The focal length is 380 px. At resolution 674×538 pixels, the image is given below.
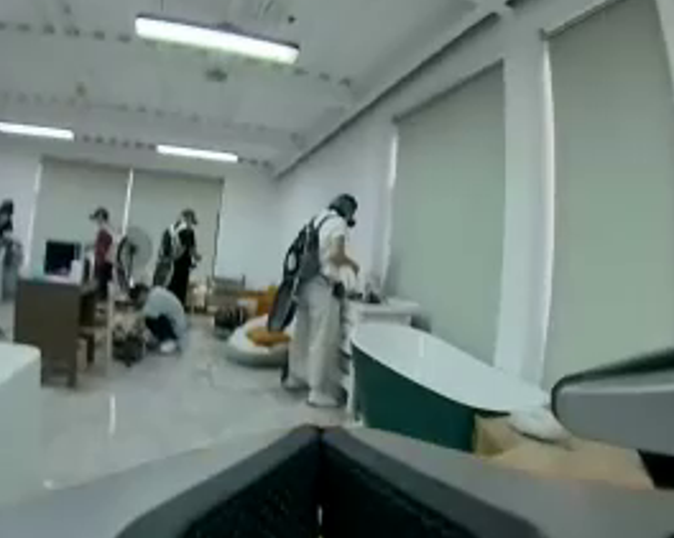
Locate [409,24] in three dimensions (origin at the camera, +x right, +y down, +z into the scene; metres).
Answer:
(0.584, -1.870, 2.626)

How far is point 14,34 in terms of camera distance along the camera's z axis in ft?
8.027

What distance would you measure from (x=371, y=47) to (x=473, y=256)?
77.10 inches

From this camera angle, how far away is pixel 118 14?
244.0 centimetres

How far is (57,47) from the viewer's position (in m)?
2.758

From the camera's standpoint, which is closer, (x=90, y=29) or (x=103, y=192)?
(x=90, y=29)

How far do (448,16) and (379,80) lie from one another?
97.2 centimetres

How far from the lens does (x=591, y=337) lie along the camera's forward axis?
1729mm

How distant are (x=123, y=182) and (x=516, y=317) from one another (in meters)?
4.906

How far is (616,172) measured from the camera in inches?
64.67

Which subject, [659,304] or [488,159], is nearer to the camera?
[659,304]

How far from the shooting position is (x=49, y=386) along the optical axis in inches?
88.72

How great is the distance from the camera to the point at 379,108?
370.2 cm

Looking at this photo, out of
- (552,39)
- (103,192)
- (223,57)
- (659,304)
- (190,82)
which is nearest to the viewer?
(659,304)

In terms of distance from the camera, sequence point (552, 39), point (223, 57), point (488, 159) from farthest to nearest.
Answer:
point (223, 57), point (488, 159), point (552, 39)

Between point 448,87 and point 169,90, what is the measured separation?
3052 mm

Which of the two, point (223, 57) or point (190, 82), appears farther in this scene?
point (190, 82)

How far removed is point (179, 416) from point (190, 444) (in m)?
0.375

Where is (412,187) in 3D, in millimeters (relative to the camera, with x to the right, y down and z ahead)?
(655, -701, 3266)

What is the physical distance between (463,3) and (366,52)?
100.8 cm

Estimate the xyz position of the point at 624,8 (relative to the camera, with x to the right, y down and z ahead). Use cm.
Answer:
(152.7, -132.1, 152.1)

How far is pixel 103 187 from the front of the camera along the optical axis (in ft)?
15.004

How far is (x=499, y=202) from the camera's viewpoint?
239.7cm
